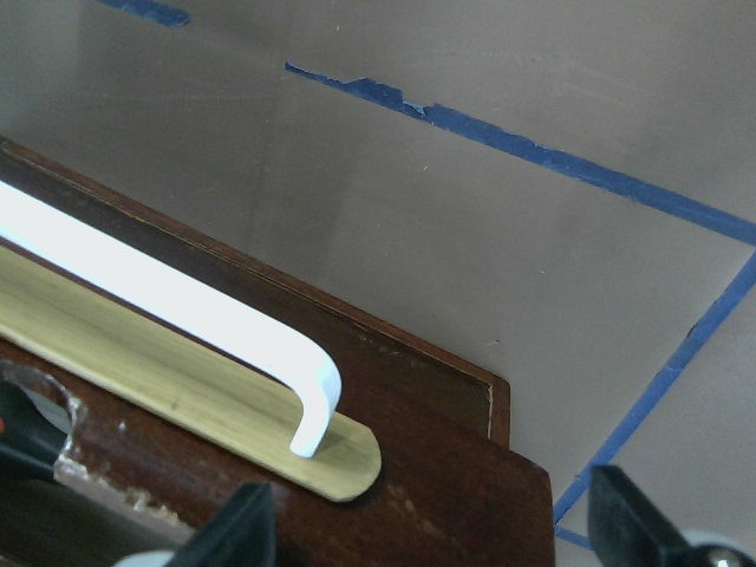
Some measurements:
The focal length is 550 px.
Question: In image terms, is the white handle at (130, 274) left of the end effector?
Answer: Yes

